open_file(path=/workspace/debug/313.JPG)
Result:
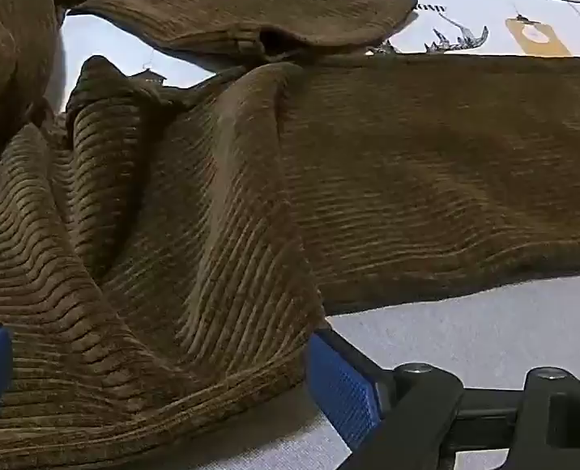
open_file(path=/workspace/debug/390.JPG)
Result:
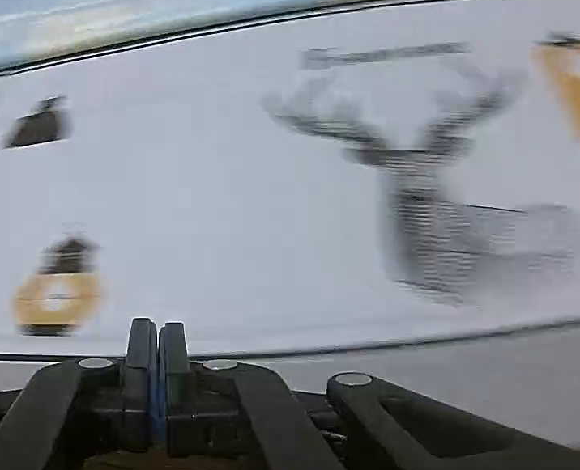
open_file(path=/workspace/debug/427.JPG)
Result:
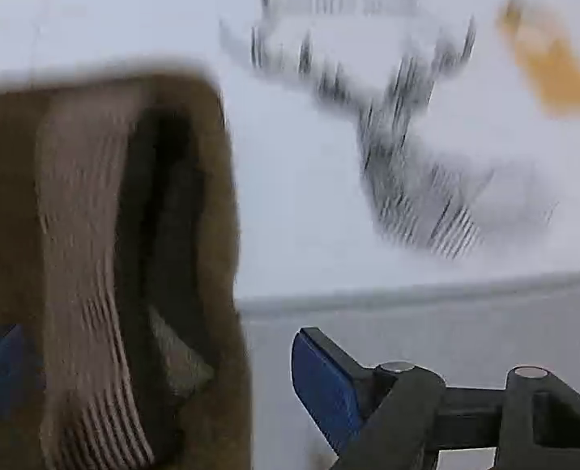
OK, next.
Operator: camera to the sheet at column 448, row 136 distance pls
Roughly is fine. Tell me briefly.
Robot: The depth is 14 in.
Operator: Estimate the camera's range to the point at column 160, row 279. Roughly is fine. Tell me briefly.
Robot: I'd estimate 8 in.
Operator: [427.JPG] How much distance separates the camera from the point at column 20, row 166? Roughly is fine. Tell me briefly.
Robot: Roughly 9 in from the viewpoint.
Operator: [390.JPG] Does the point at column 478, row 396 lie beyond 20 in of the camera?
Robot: No.
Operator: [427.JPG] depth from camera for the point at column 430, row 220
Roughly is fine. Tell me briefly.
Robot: Maybe 13 in.
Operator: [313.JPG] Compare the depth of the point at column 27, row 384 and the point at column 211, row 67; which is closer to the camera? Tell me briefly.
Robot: Closer: the point at column 27, row 384
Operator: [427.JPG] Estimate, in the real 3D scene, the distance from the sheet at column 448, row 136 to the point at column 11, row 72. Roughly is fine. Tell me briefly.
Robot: 11 in
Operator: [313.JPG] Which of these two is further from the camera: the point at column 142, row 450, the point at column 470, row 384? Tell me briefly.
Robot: Looks like the point at column 470, row 384.
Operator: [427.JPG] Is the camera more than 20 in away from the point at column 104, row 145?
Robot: No.
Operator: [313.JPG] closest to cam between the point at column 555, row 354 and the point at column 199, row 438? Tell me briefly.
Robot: I'd say the point at column 199, row 438.
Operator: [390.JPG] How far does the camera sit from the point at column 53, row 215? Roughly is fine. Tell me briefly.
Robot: That's 16 in.
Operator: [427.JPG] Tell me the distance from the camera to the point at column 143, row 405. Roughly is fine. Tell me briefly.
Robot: About 7 in from the camera.
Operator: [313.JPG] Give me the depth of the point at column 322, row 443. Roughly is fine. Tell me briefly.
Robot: Looks like 10 in.
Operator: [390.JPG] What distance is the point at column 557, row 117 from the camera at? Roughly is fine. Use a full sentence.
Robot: The camera is 15 in from the point at column 557, row 117.
